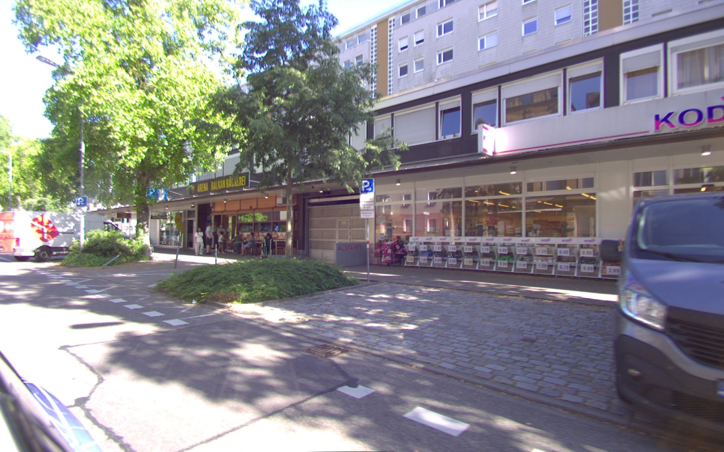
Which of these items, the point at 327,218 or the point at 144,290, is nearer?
the point at 144,290

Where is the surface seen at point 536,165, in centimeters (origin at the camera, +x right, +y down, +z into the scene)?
(574, -183, 1201)

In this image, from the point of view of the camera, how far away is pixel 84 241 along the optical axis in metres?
19.8

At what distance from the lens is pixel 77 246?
775 inches

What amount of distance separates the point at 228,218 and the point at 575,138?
2163 cm

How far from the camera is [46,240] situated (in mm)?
19662

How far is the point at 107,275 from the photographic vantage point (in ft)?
44.3

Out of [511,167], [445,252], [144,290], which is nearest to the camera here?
[144,290]

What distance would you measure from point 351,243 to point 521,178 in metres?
7.19

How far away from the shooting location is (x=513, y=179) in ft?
42.4

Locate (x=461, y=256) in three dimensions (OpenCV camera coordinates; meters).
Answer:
(3.77, 1.11, 13.43)

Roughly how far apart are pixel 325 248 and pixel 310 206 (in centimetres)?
260

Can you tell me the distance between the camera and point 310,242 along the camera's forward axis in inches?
802

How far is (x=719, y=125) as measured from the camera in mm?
8086

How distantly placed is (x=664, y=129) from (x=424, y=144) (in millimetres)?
8007

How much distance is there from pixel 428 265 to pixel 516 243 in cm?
339

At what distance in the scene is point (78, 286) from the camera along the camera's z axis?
1062 cm

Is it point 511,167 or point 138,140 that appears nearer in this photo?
point 511,167

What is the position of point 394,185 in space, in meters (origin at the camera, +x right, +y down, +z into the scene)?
(1.65, -1.65, 16.24)

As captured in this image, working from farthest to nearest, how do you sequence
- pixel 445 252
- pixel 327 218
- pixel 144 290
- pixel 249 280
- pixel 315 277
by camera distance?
pixel 327 218
pixel 445 252
pixel 144 290
pixel 315 277
pixel 249 280

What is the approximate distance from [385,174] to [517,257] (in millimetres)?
5366

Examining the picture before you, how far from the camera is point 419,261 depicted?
48.3 feet
